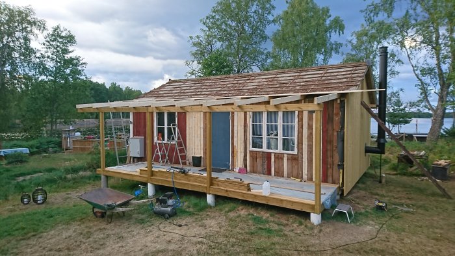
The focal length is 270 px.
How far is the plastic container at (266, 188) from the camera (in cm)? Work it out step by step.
Endpoints: (266, 180), (266, 195)
Physical size ≈ 32.2 cm
Size in pixels = 195 - 180 = 15 px
Depth = focal length · physical size / size in pixels = 270 · 32.2 / 15 = 579.6 cm
